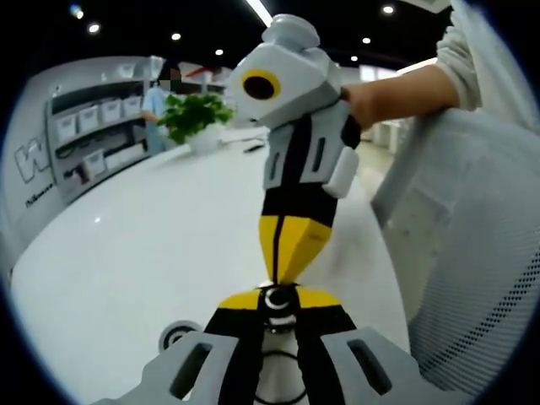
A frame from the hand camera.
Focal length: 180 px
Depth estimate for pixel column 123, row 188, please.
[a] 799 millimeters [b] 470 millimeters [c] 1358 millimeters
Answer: [b]
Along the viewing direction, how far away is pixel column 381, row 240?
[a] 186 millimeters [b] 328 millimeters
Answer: [a]
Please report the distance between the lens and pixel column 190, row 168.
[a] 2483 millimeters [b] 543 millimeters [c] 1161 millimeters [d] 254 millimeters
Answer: [b]
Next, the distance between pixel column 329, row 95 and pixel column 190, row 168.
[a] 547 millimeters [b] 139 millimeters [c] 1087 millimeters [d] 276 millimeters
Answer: [a]
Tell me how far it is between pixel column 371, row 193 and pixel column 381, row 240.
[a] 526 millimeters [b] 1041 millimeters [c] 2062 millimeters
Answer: [c]
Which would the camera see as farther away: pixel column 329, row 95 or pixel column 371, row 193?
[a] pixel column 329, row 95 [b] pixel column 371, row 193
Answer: [b]
